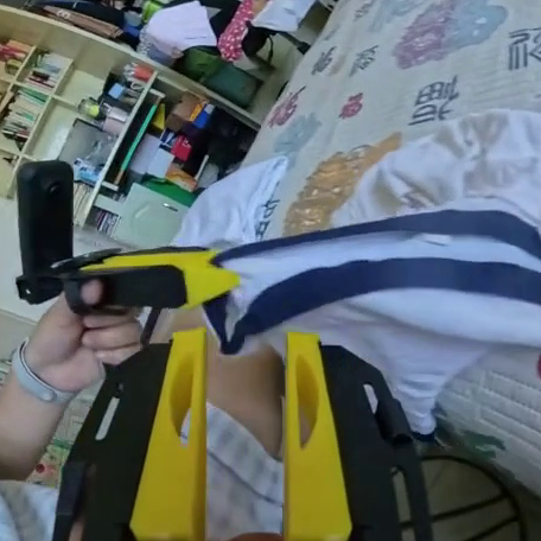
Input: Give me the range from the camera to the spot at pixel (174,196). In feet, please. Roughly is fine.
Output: 7 ft
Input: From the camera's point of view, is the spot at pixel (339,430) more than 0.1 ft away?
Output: yep
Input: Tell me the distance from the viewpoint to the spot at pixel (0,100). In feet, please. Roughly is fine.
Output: 6 ft
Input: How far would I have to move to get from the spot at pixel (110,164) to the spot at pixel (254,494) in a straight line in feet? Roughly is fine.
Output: 7 ft
